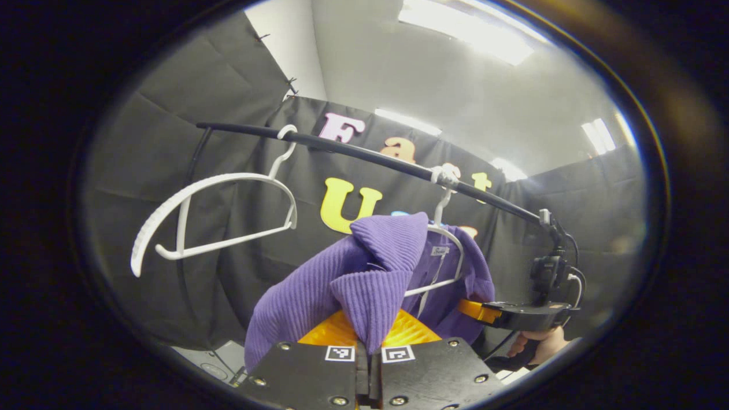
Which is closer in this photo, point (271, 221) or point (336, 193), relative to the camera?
point (271, 221)

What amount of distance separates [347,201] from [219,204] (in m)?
0.762

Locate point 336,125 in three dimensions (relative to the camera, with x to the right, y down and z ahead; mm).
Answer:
(-200, -652, 1216)

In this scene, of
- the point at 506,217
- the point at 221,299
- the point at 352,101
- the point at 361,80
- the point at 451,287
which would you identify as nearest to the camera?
the point at 451,287

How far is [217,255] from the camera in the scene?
76.9cm

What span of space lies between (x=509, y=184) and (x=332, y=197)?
1.586m

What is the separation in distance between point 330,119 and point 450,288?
4.444ft

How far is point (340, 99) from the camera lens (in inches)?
132.13

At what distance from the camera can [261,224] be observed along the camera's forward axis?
0.903m

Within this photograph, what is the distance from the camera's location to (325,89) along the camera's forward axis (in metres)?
3.049

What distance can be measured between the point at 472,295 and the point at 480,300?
2.2 cm

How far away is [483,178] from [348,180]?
47.06 inches

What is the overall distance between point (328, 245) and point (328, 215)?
19.3 cm

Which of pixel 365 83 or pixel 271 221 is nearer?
pixel 271 221

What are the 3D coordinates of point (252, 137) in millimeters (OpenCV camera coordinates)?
(-724, -499, 961)

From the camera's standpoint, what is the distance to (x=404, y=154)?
1283mm

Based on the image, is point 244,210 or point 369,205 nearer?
point 244,210

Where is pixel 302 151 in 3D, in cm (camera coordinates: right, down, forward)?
(-39.7, -39.4, 109.7)

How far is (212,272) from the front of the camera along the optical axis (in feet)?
2.386

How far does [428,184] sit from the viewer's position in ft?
4.121

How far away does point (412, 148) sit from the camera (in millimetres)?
1310

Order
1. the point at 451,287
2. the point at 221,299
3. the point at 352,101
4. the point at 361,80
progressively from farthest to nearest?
the point at 352,101, the point at 361,80, the point at 221,299, the point at 451,287

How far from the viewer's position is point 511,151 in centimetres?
292.4
